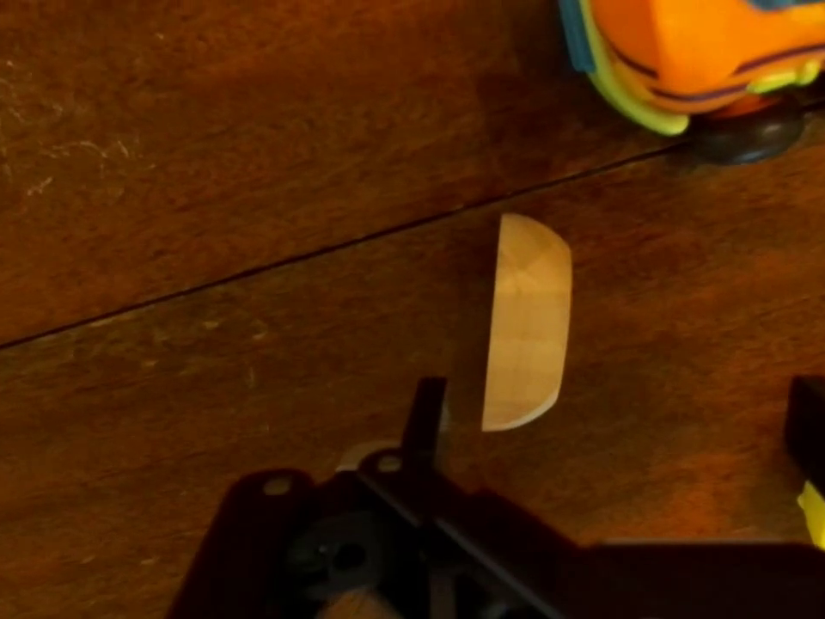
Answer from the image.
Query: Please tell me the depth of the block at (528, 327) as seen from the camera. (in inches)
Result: roughly 7.2 inches
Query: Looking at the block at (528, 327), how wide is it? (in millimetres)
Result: roughly 23 millimetres
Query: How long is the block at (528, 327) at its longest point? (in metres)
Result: roughly 0.063 metres
